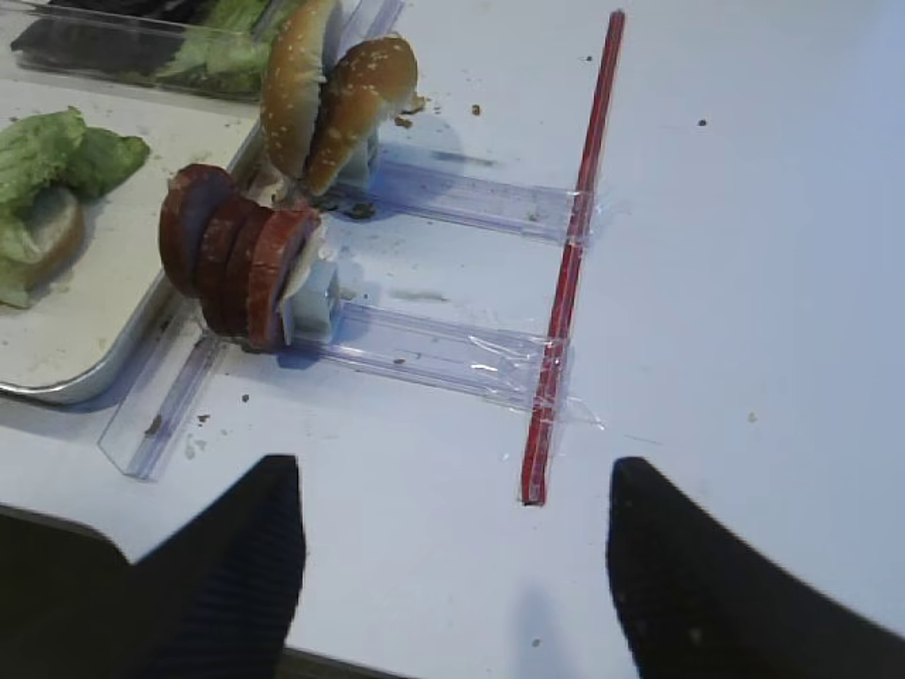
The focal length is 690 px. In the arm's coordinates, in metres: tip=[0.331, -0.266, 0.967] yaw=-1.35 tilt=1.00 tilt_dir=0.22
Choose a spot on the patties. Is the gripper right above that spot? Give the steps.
Patties: at (234, 270)
Going straight down, the gripper lands at: (453, 678)
Error right in the image ≈ -0.095 m
Error up in the image ≈ 0.149 m
Image right, in the arm's axes = (cos(yaw), sin(yaw)) = (cos(-1.35), sin(-1.35)) = (0.219, -0.976)
Image up, in the arm's axes = (-sin(yaw), cos(yaw)) = (0.976, 0.219)
Move = error right × image right + error up × image up = -0.095 × (0.219, -0.976) + 0.149 × (0.976, 0.219) = (0.125, 0.125) m
Target = tip + move = (0.331, -0.266) + (0.125, 0.125) = (0.456, -0.141) m
Length of the move = √(0.125² + 0.125²) = 0.177 m
Lined up (within 0.02 m)? 0.177 ≥ 0.02, so no
